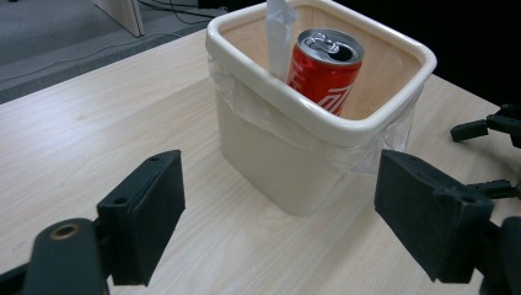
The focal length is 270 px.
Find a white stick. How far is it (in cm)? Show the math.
Location: (279, 33)
Opposite edges: (266, 39), (291, 41)
Size in pixels = √((291 − 266)² + (41 − 39)²) = 25 px
True size ≈ 1.4 cm
Depth = focal length × true size / size in pixels = 270 × 1.4 / 25 = 15.1 cm
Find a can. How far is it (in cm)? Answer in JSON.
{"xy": [322, 70], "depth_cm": 20.1}
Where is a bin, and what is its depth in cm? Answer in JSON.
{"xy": [289, 160], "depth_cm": 22.4}
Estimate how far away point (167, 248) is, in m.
0.250
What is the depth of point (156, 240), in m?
0.077
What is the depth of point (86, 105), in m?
0.353
